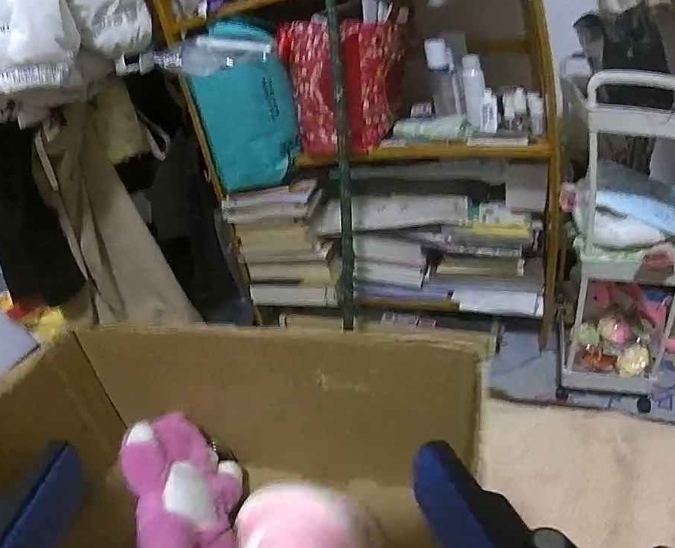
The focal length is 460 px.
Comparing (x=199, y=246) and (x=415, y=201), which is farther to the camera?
(x=199, y=246)

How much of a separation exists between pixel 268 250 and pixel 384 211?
26.2 cm

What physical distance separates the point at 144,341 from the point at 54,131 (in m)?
0.785

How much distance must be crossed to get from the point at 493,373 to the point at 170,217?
0.806 m

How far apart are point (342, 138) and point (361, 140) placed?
0.071 metres

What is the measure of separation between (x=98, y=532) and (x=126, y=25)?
2.676 feet

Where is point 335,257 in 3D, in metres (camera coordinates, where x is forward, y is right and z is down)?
(0.987, -0.004, -0.035)

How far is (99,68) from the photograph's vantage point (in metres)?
0.753

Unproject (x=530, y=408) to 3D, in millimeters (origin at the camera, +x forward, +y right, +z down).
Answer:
(313, 146, 94)

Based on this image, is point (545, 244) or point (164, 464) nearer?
point (164, 464)

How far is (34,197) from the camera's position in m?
0.825

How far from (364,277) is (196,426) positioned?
729 millimetres

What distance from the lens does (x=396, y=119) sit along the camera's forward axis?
34.17 inches

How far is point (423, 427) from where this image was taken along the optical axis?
0.723 feet

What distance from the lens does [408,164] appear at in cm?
88.2

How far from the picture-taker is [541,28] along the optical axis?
0.608 m

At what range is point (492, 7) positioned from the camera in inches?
33.25

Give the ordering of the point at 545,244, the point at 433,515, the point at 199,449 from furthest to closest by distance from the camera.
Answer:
the point at 545,244 → the point at 199,449 → the point at 433,515

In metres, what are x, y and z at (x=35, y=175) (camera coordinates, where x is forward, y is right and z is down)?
(0.812, -0.619, -0.225)

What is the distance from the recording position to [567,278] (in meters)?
0.896

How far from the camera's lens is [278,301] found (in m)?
1.044

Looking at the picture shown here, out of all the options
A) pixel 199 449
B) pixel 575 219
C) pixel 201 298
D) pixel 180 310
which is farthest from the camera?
pixel 201 298
